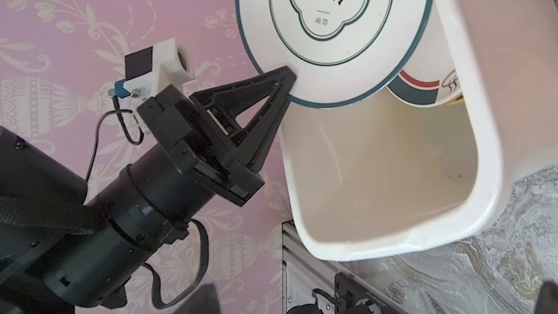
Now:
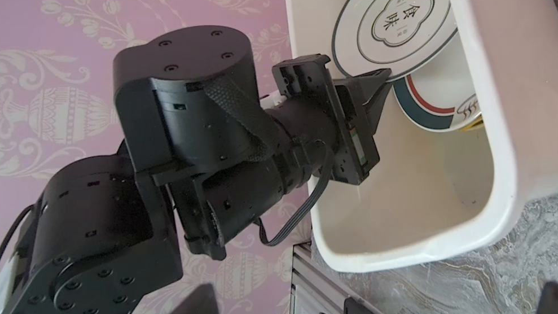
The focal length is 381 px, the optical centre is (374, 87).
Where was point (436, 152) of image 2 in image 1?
[421, 128]
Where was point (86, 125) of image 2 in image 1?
[51, 116]
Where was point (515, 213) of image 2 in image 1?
[501, 201]
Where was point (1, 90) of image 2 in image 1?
out of view
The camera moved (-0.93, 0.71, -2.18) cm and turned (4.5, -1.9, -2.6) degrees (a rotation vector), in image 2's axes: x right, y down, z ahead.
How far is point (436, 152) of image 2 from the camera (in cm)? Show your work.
Match in image 1: (421, 128)
Lens distortion: small
With the camera's turn undone = (421, 128) rotated by (-4.5, 1.9, 2.6) degrees = (432, 161)
Shift in y = 161 − 152 = 9 px, too small to triangulate
Depth ≈ 47.0 cm
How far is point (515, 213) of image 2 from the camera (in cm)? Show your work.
Match in image 1: (501, 201)
Lens distortion: small, but non-square pixels can throw off triangulation
Depth ≈ 19.7 cm
